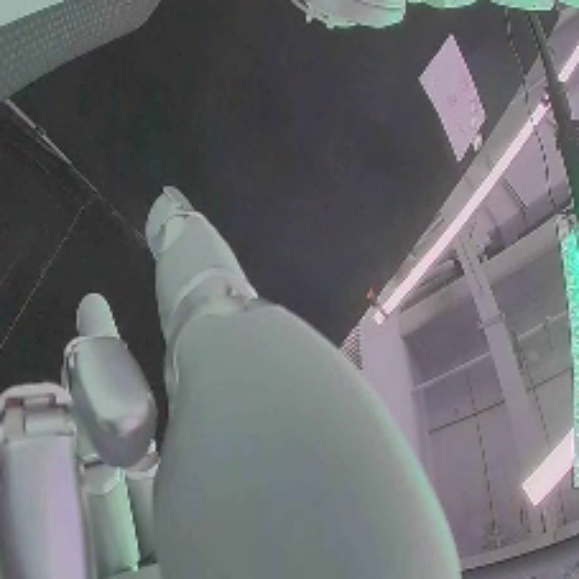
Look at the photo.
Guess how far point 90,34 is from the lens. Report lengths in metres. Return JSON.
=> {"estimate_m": 0.422}
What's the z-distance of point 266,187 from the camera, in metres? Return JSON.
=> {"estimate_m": 1.105}
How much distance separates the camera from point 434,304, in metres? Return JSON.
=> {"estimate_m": 3.395}
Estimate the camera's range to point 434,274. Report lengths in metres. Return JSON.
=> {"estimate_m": 3.378}
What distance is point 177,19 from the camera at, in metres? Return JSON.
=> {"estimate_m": 0.851}
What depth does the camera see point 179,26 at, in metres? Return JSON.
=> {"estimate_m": 0.862}
